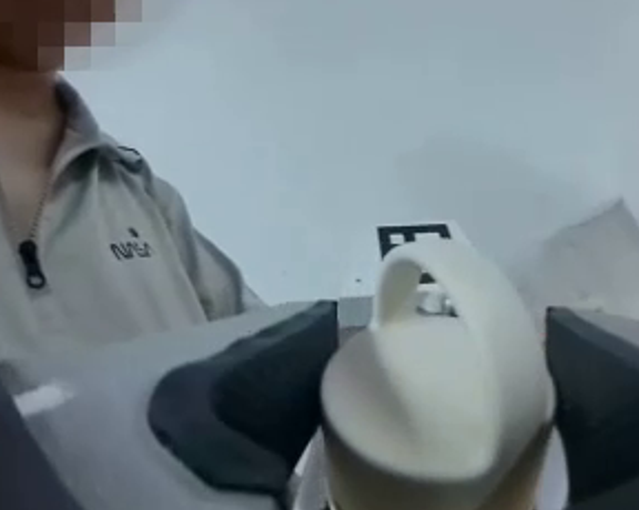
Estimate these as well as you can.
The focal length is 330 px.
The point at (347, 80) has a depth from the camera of 67 centimeters.
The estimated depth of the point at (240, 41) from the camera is 73 centimeters.
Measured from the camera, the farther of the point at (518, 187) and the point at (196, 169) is the point at (196, 169).
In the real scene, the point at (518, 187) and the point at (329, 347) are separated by 65 centimeters, point to point.
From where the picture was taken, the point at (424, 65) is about 62 centimeters away.
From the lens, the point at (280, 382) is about 8 centimeters away.
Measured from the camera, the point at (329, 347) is 10 centimeters away.
